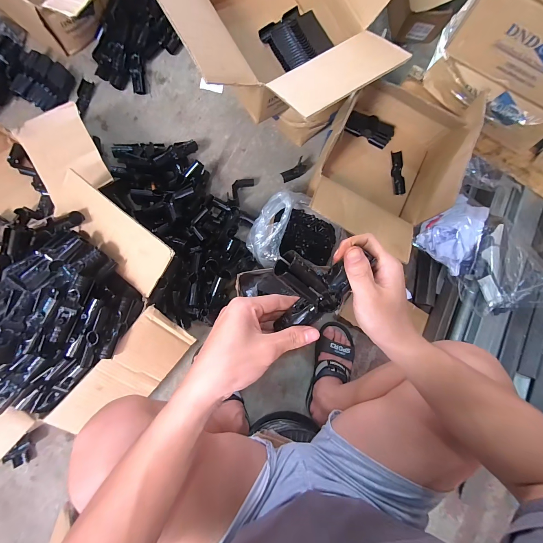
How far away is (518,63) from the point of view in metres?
0.518

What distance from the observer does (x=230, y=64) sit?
1.626 feet

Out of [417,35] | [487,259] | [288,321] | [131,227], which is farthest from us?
[417,35]

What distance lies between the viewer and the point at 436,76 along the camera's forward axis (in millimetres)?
652

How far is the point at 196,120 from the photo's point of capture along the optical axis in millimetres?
782

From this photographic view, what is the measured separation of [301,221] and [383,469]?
0.562 metres

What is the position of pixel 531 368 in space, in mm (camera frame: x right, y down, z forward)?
(731, 274, 748)

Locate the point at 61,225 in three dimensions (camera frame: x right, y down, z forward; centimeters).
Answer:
(-42.0, -9.2, 53.2)

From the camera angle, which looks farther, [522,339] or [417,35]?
[417,35]

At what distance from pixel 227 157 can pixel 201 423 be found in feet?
2.346

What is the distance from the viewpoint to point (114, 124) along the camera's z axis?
2.459ft

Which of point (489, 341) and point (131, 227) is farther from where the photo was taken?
point (489, 341)

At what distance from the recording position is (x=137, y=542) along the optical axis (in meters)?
0.229

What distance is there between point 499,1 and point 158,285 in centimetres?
83.3

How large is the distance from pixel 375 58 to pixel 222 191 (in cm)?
45.8

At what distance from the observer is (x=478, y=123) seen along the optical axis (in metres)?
0.575

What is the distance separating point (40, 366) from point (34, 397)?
9.1 cm

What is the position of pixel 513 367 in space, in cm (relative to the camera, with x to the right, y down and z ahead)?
(68.1, 27.0, 74.8)

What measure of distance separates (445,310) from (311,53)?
766 mm

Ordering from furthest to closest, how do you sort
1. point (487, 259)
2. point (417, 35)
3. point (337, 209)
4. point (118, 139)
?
point (417, 35)
point (118, 139)
point (487, 259)
point (337, 209)

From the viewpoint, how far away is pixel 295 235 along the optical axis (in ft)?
2.467

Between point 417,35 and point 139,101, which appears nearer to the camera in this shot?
point 139,101

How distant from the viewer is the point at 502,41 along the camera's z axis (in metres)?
0.506
